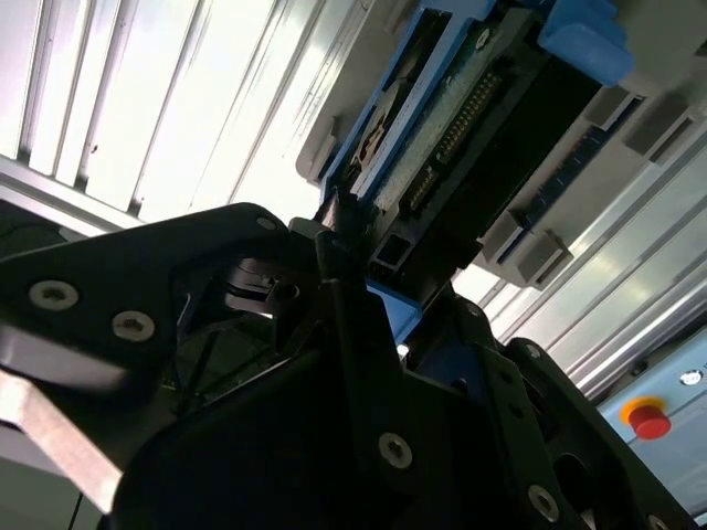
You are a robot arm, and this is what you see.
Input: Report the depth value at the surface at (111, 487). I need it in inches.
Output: 2.3 inches
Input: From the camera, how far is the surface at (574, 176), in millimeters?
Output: 276 millimeters
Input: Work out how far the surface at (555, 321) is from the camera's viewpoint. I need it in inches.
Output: 14.9 inches
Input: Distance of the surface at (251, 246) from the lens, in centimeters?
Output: 10.1 centimeters
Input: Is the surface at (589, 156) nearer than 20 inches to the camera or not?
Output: yes
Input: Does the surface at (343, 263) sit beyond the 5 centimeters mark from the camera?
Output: yes
